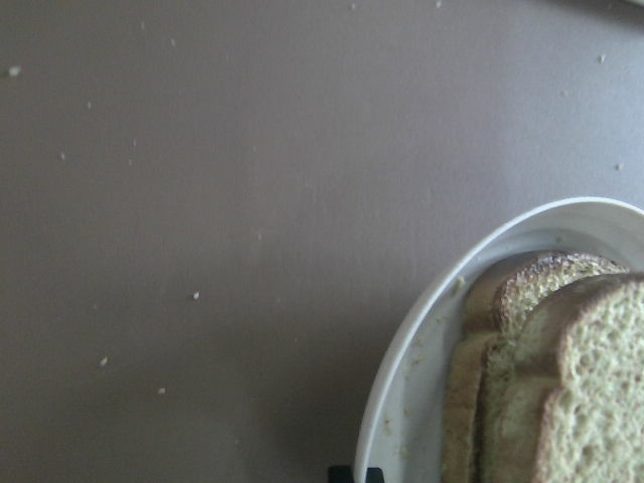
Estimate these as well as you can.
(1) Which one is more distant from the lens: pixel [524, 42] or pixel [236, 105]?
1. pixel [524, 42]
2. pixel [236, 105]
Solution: 1.
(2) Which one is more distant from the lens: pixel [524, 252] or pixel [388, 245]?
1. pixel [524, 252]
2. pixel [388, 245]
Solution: 2.
